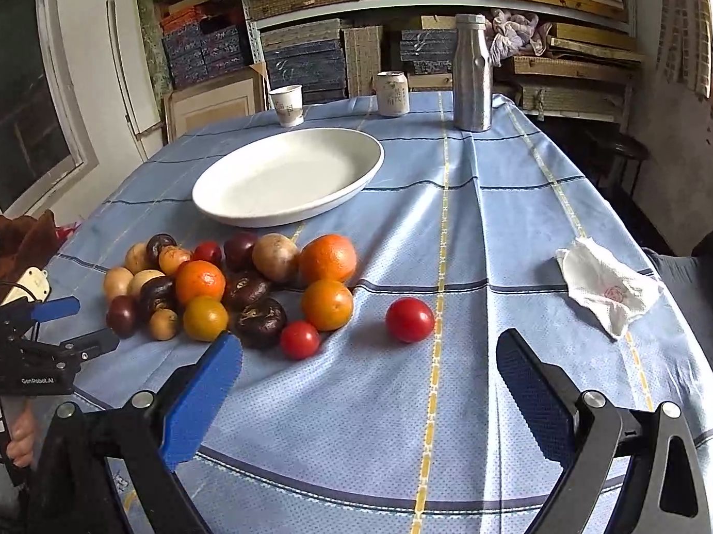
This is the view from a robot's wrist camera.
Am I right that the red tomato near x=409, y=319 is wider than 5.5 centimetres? no
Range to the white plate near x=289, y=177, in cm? Depth: 42.5 centimetres.
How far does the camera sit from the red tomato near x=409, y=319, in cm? It's roughly 20.2 centimetres from the lens.
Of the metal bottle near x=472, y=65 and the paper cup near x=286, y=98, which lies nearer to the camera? the metal bottle
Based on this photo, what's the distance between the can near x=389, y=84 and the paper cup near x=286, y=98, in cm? About 21.7 centimetres.
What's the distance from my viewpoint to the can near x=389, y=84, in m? It's about 0.561 metres away.
